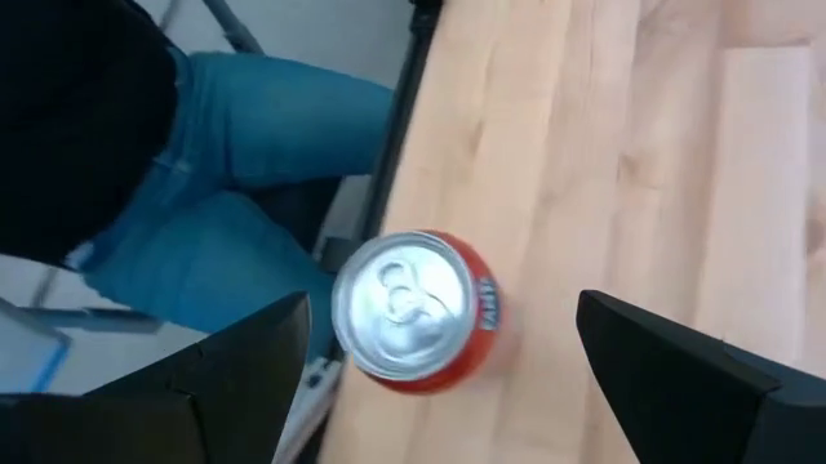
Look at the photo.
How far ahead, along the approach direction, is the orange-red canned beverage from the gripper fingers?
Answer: The orange-red canned beverage: 3.0 cm.
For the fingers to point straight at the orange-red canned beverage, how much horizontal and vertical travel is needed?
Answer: 0.7 cm to the left and 2.2 cm down in the end effector's frame.
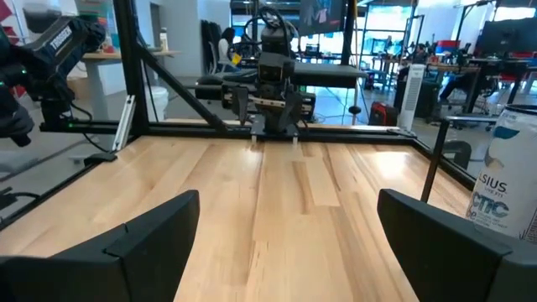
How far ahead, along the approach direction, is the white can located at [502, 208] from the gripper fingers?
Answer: The white can located at [502, 208]: 8.0 cm.
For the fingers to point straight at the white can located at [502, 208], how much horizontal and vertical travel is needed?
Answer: 16.8 cm to the right and 5.6 cm down in the end effector's frame.
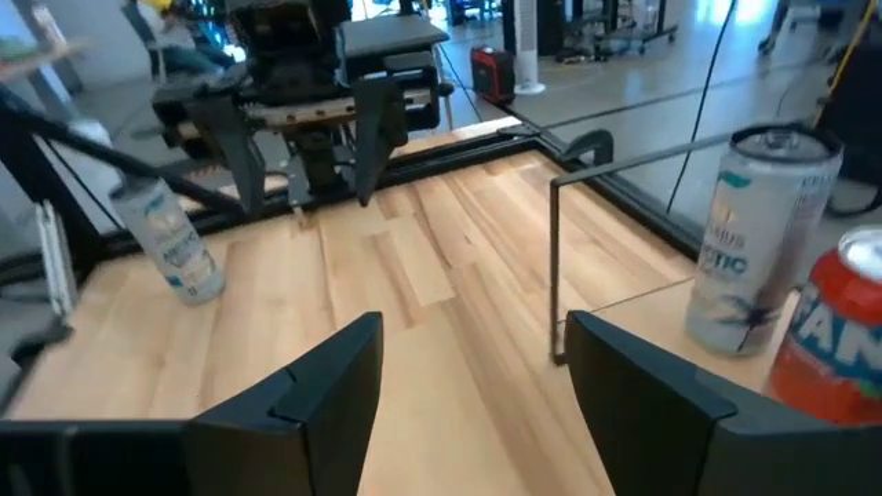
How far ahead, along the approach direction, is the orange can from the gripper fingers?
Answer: The orange can: 10.7 cm.
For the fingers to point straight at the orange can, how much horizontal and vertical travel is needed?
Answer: 20.1 cm to the right and 9.5 cm down in the end effector's frame.
